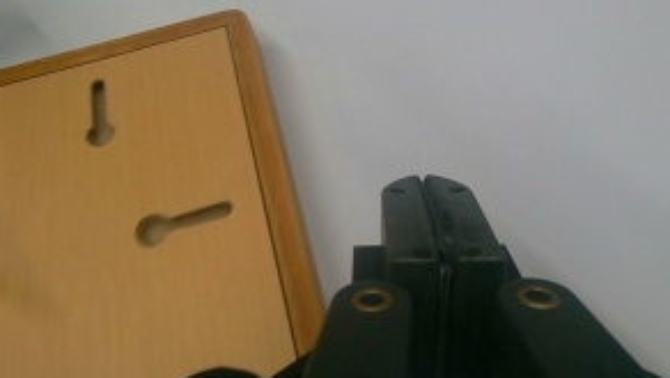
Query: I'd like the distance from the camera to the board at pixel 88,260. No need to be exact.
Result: I'd estimate 6 inches.
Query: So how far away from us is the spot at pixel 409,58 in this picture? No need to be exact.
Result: Maybe 8 inches.
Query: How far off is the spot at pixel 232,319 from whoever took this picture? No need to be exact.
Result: Roughly 6 inches from the viewpoint.
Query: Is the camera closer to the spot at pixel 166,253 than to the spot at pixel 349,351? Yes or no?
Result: No.
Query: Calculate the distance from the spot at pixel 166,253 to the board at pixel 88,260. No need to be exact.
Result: roughly 1 inch
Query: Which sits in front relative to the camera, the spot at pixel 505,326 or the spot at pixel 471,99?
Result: The spot at pixel 505,326 is closest.
